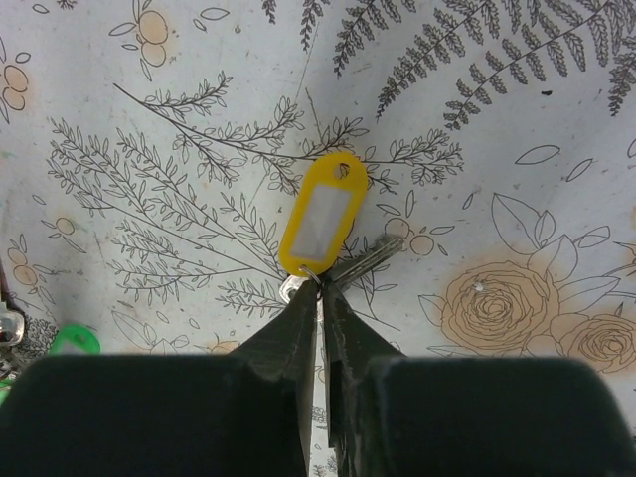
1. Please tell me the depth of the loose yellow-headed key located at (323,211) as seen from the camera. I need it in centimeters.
About 13.2 centimeters
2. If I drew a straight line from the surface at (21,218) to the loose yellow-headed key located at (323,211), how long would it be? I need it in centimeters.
About 13.7 centimeters
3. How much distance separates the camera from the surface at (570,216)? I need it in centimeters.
About 12.4 centimeters
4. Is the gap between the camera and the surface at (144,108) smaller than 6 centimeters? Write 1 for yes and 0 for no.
0
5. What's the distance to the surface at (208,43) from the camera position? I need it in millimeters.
About 123 millimeters
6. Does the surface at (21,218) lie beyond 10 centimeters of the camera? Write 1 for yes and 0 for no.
1
